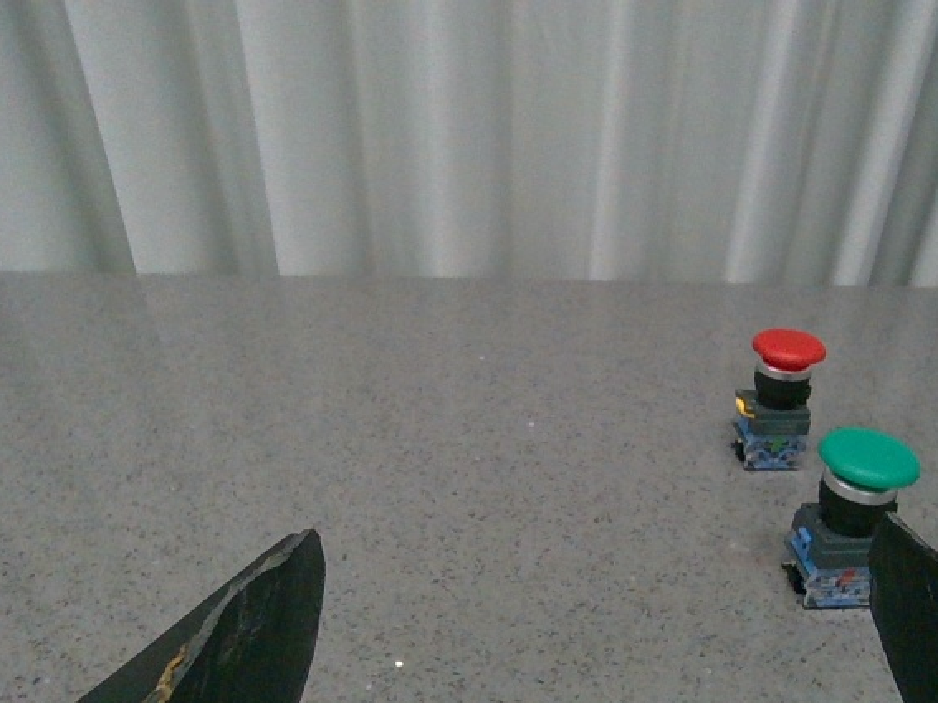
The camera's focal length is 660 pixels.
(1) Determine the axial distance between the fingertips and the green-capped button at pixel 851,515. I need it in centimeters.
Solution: Around 13.8 cm to go.
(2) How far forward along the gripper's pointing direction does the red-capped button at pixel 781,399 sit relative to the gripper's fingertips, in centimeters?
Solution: Around 24.5 cm forward.
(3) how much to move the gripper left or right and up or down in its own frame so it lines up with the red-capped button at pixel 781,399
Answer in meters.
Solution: Aligning the claw with the red-capped button at pixel 781,399 in the tool frame takes 0.136 m to the right and 0.112 m down.
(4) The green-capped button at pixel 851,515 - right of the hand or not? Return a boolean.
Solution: true
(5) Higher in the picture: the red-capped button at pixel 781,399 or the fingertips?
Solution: The red-capped button at pixel 781,399 is higher in the picture.
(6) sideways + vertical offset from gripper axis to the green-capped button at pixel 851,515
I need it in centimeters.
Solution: The gripper should go 12.9 cm to the right and 10.8 cm down.
